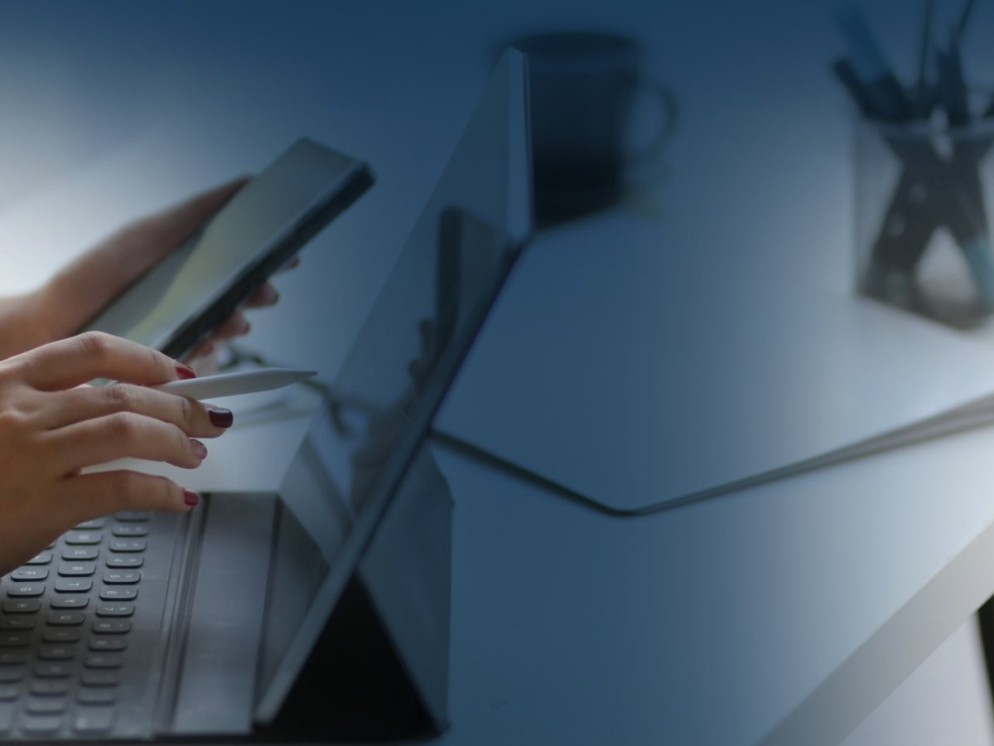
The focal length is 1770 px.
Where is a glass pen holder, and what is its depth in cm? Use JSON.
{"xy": [938, 215], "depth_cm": 85.7}
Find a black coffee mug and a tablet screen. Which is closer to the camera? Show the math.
Black coffee mug: at (587, 119), depth ≈ 92.3 cm
Tablet screen: at (395, 386), depth ≈ 60.4 cm
Comparison: 60.4 < 92.3
Answer: tablet screen
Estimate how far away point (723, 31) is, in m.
0.98
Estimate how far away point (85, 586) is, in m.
0.63
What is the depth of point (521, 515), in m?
0.70
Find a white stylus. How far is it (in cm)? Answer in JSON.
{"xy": [188, 388], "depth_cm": 64.9}
